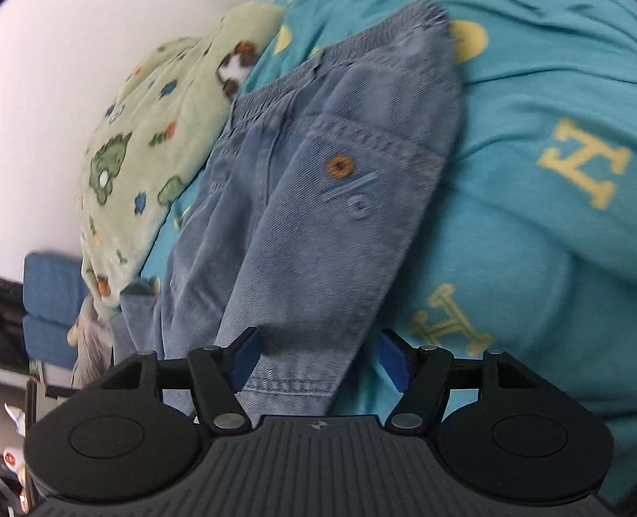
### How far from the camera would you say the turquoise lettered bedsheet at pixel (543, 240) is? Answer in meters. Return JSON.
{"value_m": 0.105}

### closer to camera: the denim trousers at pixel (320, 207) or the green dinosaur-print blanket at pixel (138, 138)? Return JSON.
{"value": "denim trousers"}

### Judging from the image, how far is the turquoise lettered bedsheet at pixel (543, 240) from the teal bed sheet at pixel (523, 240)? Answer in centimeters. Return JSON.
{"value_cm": 1.0}

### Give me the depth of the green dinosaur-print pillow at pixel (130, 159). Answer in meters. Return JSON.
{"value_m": 0.551}

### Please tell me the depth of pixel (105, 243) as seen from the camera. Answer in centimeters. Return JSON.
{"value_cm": 61.2}

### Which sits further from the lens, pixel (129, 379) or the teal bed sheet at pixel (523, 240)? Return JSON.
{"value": "teal bed sheet at pixel (523, 240)"}

